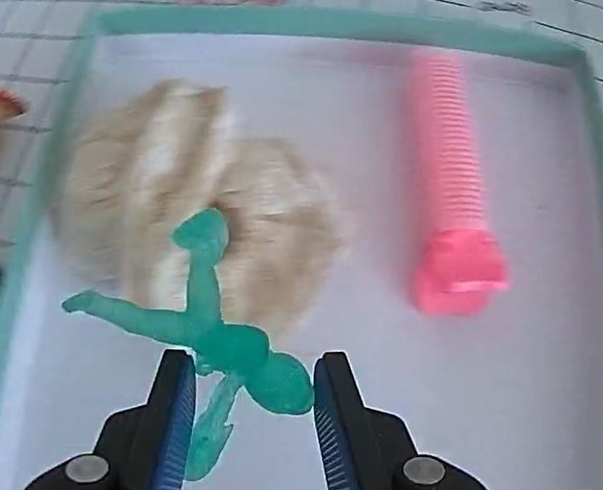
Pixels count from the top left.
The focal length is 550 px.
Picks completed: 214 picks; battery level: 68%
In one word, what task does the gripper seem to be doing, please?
Grasping

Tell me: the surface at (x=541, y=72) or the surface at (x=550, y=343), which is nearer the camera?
The surface at (x=550, y=343)

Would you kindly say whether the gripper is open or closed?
It is open.

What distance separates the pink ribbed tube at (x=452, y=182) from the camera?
Approx. 19.4 centimetres

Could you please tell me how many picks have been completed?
214 picks

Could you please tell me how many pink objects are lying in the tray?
There is one pink object in the tray.

